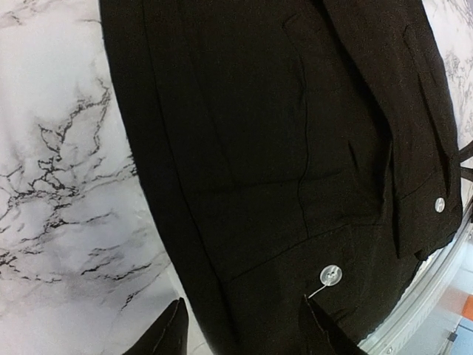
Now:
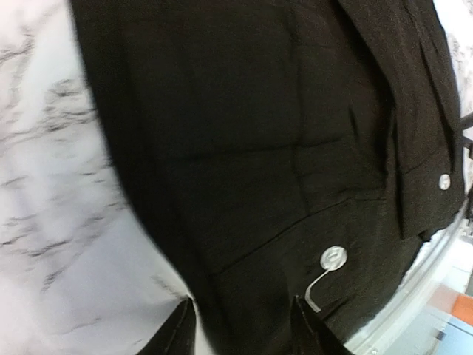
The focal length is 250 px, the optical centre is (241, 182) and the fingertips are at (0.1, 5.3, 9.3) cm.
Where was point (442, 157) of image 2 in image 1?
[437, 182]
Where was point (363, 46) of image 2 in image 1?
[364, 87]
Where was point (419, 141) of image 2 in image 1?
[414, 169]
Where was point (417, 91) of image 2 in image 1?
[414, 124]
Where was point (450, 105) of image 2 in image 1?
[446, 133]
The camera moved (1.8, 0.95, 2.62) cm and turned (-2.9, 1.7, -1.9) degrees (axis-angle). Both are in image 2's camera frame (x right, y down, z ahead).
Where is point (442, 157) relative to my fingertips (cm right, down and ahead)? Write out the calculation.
Match in image 1: (437, 182)
Lens distortion: too large to triangulate
Depth ≈ 17.1 cm
Right of the camera ≈ 17.9 cm
Down from the camera ≈ -2.2 cm
From the fingertips = (right, down, depth) - fingertips = (17.9, -2.2, 17.1) - (0.1, 5.3, 9.3) = (17.8, -7.5, 7.8) cm
Would the fingertips close on that exact spot? no
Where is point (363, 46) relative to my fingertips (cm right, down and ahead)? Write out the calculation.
Match in image 1: (364, 87)
Lens distortion: too large to triangulate
Depth ≈ 11.5 cm
Right of the camera ≈ 6.9 cm
Down from the camera ≈ -7.7 cm
From the fingertips = (right, down, depth) - fingertips = (6.9, -7.7, 11.5) - (0.1, 5.3, 9.3) = (6.8, -13.0, 2.2) cm
Would the fingertips close on that exact spot? no
